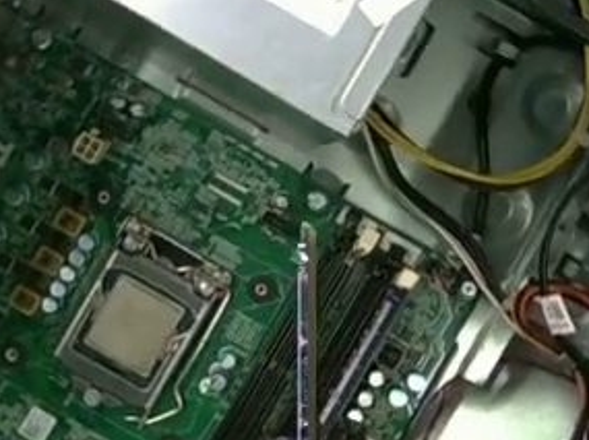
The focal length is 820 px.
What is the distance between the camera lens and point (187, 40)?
0.20 meters

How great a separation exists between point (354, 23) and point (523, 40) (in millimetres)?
178

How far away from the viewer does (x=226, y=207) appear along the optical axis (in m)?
0.34

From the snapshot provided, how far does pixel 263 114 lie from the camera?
34.2 cm

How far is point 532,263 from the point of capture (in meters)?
0.35

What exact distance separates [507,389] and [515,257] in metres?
0.06

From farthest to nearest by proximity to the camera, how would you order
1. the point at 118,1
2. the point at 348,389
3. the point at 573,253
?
the point at 573,253
the point at 348,389
the point at 118,1

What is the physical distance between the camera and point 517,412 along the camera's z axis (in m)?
0.36

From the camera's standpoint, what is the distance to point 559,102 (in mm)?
354

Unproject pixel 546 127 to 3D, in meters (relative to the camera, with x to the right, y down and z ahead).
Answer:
(0.108, -0.040, 0.354)

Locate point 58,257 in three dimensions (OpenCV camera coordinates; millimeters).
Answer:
(-95, 15, 327)

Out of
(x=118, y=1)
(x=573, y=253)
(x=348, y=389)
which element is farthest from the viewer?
(x=573, y=253)

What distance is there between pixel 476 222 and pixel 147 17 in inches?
7.81

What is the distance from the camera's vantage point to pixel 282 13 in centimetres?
19.5

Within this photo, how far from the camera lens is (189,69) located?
0.34 metres

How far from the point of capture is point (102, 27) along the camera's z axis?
1.102 feet

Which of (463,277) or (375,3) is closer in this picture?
(375,3)

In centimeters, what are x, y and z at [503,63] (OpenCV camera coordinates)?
(8.9, -6.7, 35.0)

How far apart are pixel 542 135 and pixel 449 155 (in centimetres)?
4.1

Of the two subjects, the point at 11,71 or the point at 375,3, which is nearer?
the point at 375,3

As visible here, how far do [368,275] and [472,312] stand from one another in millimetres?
50

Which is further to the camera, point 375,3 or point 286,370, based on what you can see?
point 286,370

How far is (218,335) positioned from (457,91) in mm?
144
